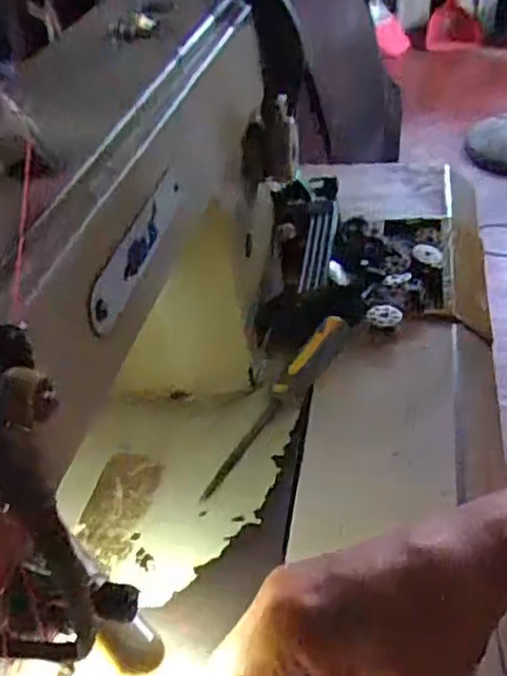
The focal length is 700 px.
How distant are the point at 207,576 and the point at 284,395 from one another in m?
0.134

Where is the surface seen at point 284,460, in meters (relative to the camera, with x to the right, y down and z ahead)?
(0.019, 0.077, 0.432)

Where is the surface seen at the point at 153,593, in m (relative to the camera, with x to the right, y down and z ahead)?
(-0.053, 0.134, 0.357)

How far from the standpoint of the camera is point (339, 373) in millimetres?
507

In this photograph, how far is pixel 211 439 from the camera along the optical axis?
17.61 inches

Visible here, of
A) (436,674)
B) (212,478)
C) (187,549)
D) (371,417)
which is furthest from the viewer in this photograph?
(371,417)

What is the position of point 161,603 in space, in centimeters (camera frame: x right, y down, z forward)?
(-4.8, 13.8, 35.3)

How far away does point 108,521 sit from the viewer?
40.0cm

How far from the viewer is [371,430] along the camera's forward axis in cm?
51.5

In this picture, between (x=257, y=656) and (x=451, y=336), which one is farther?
(x=451, y=336)

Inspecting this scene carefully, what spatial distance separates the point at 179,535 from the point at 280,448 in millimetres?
87

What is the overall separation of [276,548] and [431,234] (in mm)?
333

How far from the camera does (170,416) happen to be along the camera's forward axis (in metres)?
0.463

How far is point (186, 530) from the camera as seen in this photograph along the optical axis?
1.280 feet

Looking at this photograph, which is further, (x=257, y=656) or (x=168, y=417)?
(x=168, y=417)

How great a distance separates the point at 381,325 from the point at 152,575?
0.246m

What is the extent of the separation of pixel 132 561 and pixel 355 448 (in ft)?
0.661

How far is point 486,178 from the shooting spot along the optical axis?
2210 millimetres

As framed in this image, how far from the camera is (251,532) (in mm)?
387

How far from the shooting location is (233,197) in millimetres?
472

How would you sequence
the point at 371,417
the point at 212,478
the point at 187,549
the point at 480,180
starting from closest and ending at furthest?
the point at 187,549
the point at 212,478
the point at 371,417
the point at 480,180

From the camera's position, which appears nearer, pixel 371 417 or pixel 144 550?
pixel 144 550

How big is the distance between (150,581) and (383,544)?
0.497 ft
